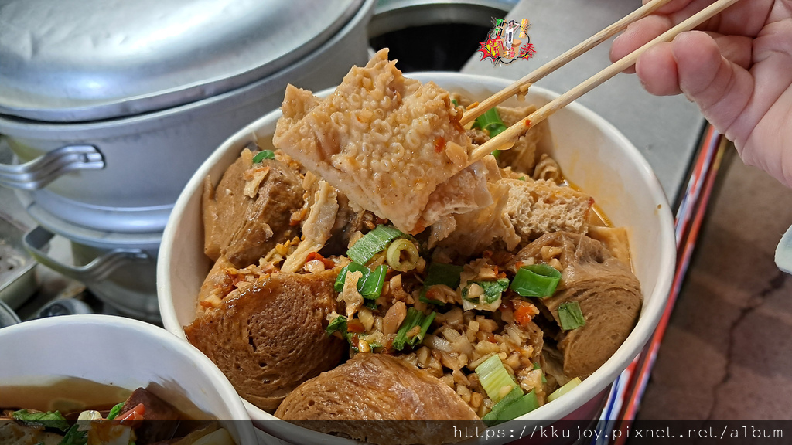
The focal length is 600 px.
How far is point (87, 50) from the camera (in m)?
0.27
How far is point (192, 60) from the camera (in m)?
0.27
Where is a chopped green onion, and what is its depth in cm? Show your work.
Position in the image: (512, 407)
Endpoints: (484, 420), (535, 395)
Size in pixels = sqrt((535 - 484)**2 + (420 - 395)**2) = 57 px
Real size ~ 1.8 cm
Depth = focal length * real size / size in pixels = 600 * 1.8 / 57 = 18.9 cm
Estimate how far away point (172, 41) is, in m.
0.27
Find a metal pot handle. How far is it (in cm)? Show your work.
Position in the image: (87, 269)
Endpoints: (25, 249), (149, 259)
Size in pixels = sqrt((149 - 25)**2 + (259 - 249)**2) = 124 px
Real size ~ 6.6 cm
Depth = focal length * real size / size in pixels = 600 * 6.6 / 124 = 31.9 cm
